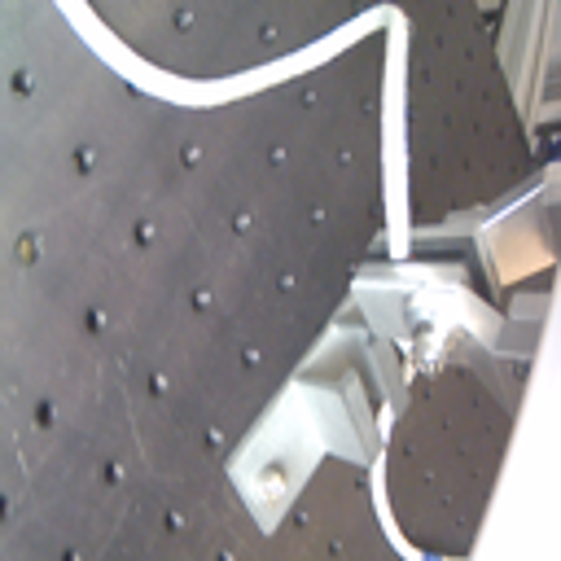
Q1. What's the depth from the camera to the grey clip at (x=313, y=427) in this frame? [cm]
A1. 17.3

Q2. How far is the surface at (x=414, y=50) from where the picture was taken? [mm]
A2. 221

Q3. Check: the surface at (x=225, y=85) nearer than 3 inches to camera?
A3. no

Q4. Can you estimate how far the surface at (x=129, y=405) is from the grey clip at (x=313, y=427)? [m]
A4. 0.073

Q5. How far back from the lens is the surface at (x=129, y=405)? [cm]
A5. 13.3

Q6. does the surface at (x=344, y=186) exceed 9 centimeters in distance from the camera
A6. yes

